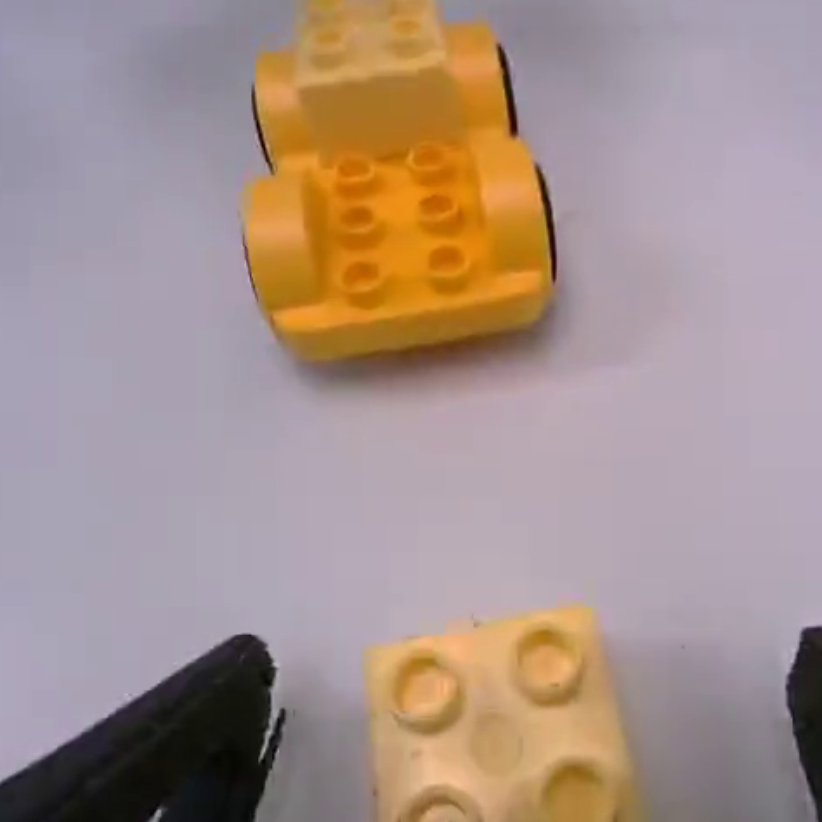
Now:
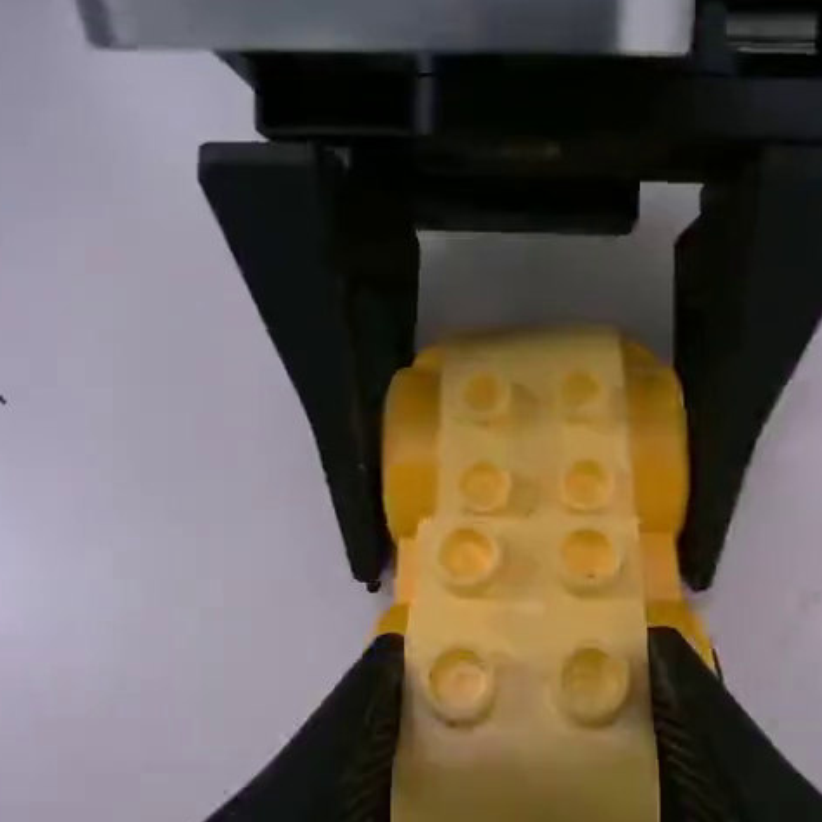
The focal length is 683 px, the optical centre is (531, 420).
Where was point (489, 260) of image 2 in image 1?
hidden
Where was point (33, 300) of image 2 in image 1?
out of view
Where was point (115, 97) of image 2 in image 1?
out of view
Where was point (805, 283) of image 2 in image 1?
out of view
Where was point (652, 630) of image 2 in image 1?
on the gripper
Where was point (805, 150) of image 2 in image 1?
out of view
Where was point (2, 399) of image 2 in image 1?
out of view
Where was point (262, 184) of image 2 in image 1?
out of view
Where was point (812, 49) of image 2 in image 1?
out of view
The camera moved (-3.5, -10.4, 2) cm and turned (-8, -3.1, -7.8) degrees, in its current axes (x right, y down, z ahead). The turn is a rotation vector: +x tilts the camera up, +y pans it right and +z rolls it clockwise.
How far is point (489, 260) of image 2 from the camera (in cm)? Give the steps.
Match in image 1: hidden, so can't triangulate
Estimated depth ≈ 18.1 cm
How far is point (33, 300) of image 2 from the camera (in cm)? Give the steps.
Match in image 1: out of view, so can't triangulate
Estimated depth ≈ 17.7 cm
